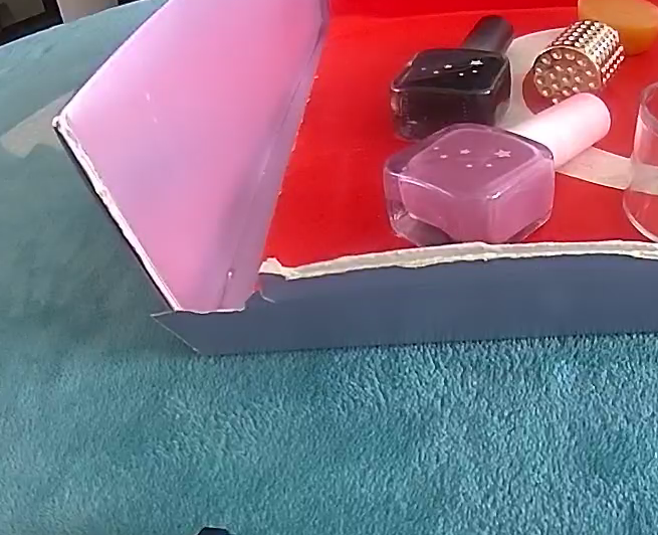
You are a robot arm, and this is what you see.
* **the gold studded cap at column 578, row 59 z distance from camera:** 189mm
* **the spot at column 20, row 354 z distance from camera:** 171mm
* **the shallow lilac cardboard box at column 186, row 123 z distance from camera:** 154mm
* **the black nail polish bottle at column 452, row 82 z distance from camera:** 188mm
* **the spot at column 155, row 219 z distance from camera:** 136mm
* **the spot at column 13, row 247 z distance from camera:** 215mm
